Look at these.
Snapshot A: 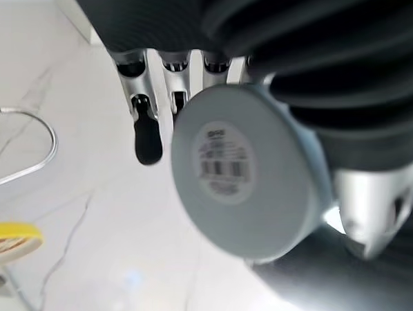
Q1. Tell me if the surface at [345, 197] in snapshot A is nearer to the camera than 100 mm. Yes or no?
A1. Yes

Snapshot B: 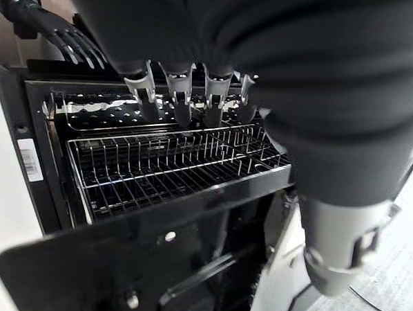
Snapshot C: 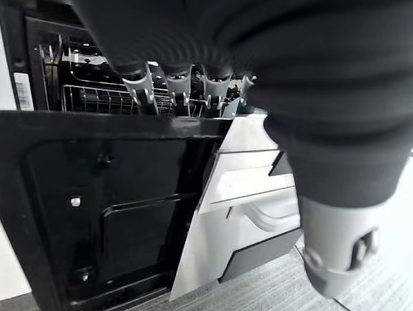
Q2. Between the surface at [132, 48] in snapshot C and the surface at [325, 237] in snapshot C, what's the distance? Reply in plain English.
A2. Between the surface at [132, 48] in snapshot C and the surface at [325, 237] in snapshot C, the distance is 93 mm.

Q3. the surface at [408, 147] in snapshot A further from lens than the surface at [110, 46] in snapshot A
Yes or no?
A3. No

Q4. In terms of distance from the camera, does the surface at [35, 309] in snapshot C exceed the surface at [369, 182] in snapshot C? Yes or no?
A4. Yes

